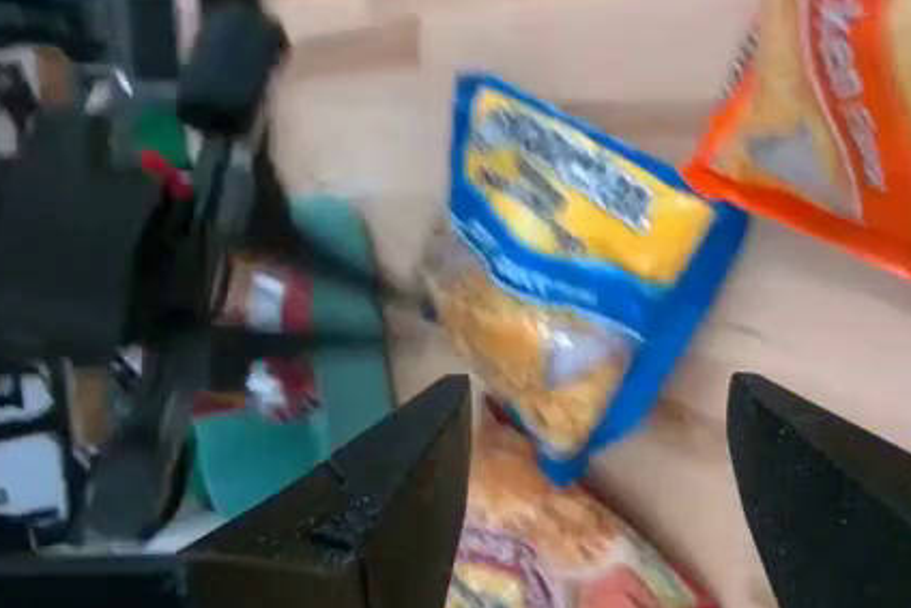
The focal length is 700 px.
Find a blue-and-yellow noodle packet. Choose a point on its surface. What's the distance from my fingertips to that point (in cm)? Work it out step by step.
Where the fingertips would meet: pixel (617, 414), depth ≈ 10.9 cm
Blue-and-yellow noodle packet: pixel (581, 254), depth ≈ 25.0 cm
Ahead = object depth − fingertip depth = 25.0 − 10.9 = 14.1 cm
Right of the fingertips ≈ 0.1 cm
Down from the fingertips ≈ -3.3 cm
Distance = √(ahead² + right² + down²) = √(14.1² + 0.1² + (-3.3)²) = 14.5 cm
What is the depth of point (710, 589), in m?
0.264
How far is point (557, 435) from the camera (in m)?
0.258
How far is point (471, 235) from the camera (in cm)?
28.8
